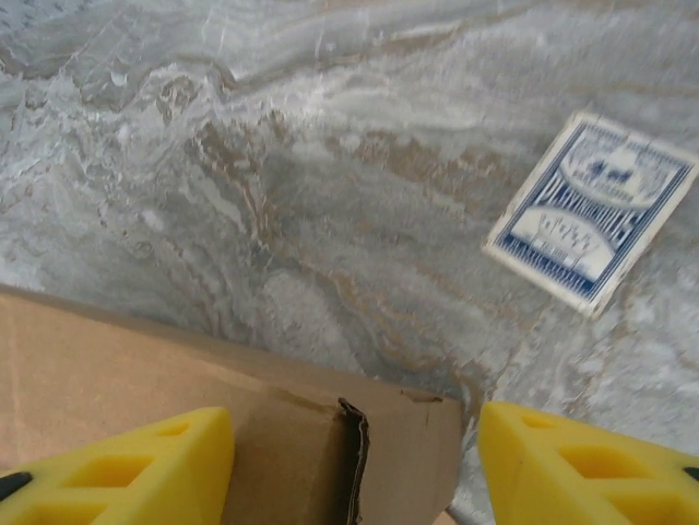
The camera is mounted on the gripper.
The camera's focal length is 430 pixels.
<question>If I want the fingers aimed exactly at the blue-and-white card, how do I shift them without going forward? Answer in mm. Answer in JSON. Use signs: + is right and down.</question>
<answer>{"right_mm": 127, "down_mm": -16}</answer>
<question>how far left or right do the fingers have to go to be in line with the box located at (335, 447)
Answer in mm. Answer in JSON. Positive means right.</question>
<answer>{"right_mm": -4}</answer>
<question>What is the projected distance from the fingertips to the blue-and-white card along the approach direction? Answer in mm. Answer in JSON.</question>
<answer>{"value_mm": 138}</answer>
